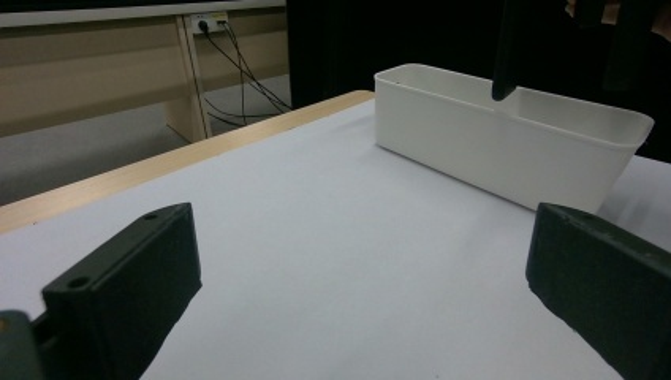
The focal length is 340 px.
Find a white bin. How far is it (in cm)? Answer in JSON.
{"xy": [508, 143], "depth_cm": 33.9}
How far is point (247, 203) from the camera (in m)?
0.366
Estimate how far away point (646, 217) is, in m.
0.361
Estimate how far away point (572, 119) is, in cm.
36.8
